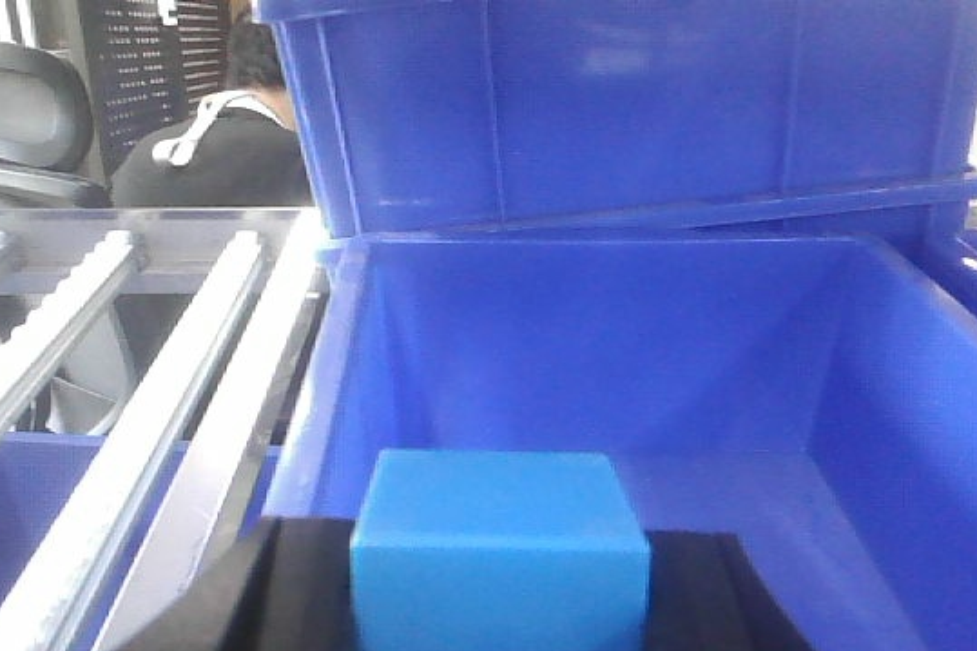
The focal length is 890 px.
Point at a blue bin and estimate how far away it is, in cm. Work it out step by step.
Position in the image: (450, 113)
Edge pixels: (299, 118), (972, 118)
Size in pixels = 972 − 299 = 673 px
Real size ≈ 43.1 cm
Distance = focal length × real size / size in pixels = 890 × 43.1 / 673 = 57.0 cm
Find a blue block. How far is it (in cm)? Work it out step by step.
Position in the image: (503, 563)
Edge pixels: (359, 626), (642, 626)
Size in pixels = 642 − 359 = 283 px
Real size ≈ 3.2 cm
Distance = focal length × real size / size in pixels = 890 × 3.2 / 283 = 10.1 cm
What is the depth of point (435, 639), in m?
0.10
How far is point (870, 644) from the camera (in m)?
0.50
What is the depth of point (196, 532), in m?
0.55
